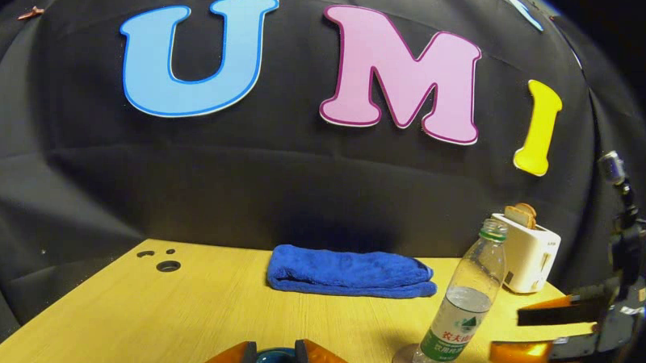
The spot at (484,287) has a depth from the camera of 19.4 centimeters.
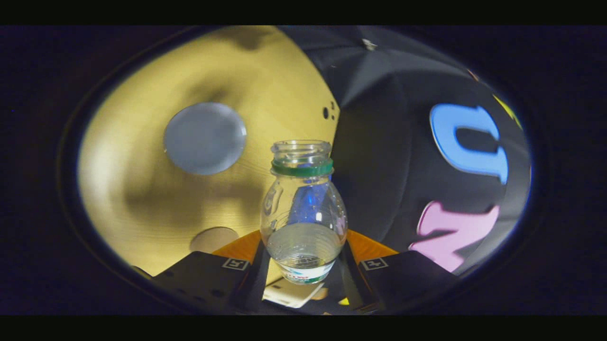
The spot at (254,257) has a depth from the camera of 8.9 centimeters.
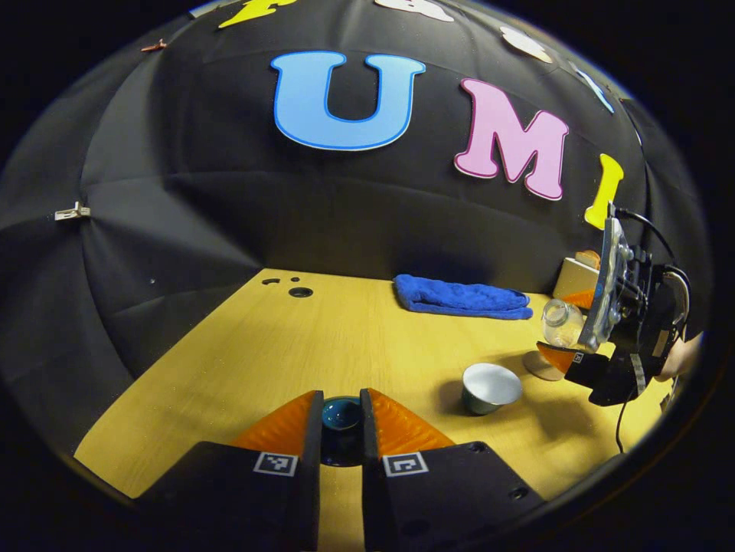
The spot at (449,186) has a depth from the camera of 50.0 centimeters.
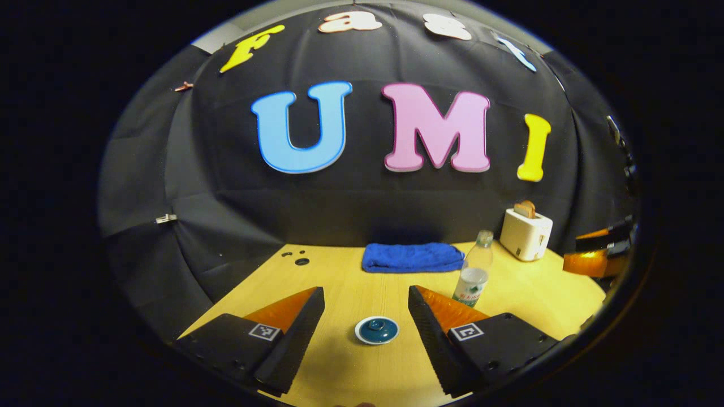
The wooden table located at (350,283) has a depth from the camera of 47.0 centimeters.
